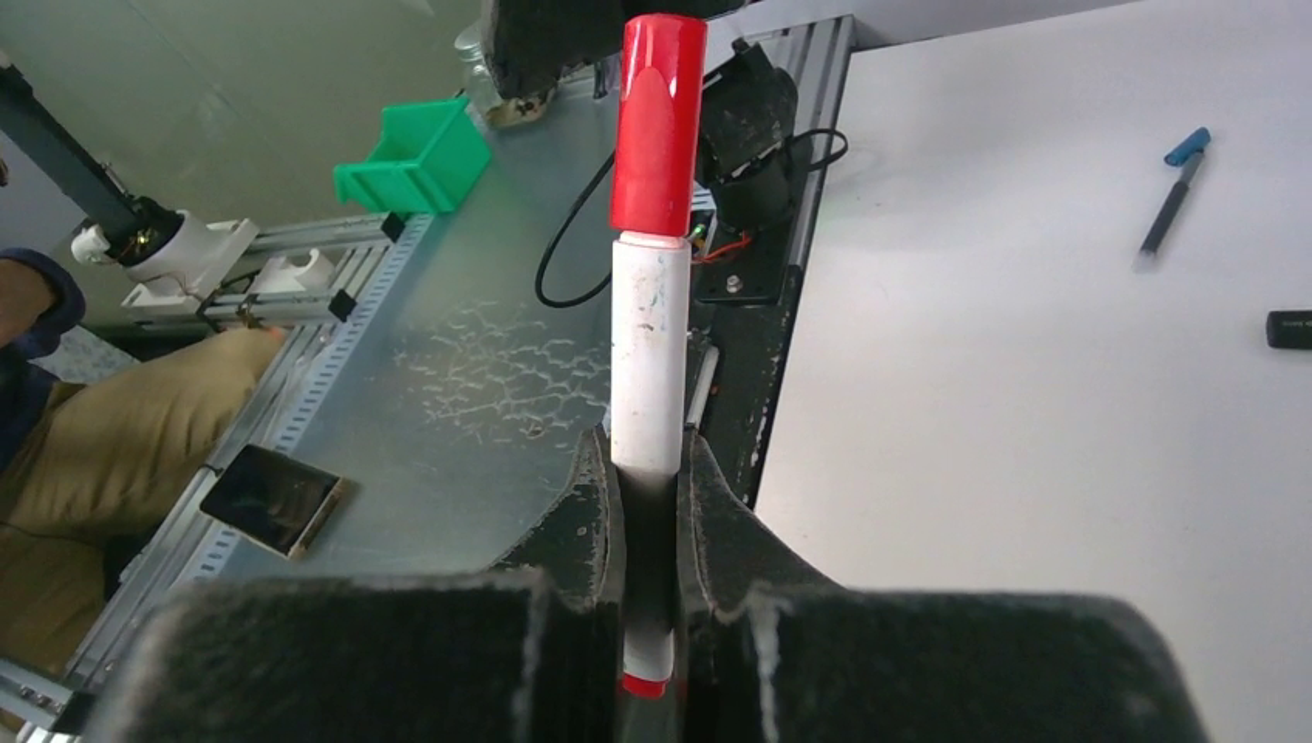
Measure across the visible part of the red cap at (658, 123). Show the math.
Physical span ≈ 1.1 cm
Edges: (620, 121), (697, 127)
Apparent span = √((697 - 620)² + (127 - 121)²) = 77 px
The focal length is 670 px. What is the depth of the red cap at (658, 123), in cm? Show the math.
Depth = focal length × physical span / apparent span = 670 × 1.1 / 77 = 9.6 cm
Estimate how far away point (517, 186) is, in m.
0.770
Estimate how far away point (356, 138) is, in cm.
135.5
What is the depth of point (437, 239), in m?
0.768
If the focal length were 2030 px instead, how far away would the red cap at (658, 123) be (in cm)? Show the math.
Depth = focal length × physical span / apparent span = 2030 × 1.1 / 77 = 29.0 cm
